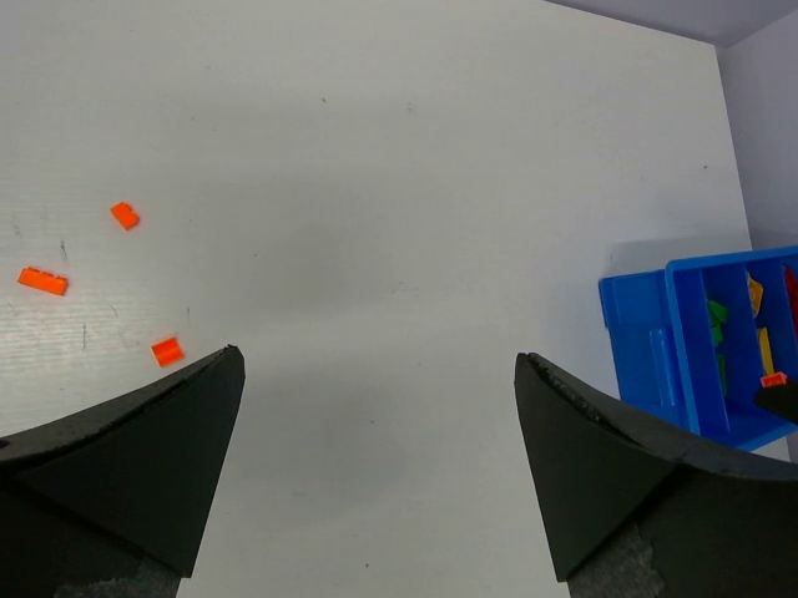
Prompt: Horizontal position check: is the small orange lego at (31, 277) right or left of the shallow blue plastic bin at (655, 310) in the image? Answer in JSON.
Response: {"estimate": "left"}

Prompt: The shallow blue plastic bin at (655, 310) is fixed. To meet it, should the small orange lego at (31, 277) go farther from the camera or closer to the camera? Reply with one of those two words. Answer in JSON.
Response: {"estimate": "farther"}

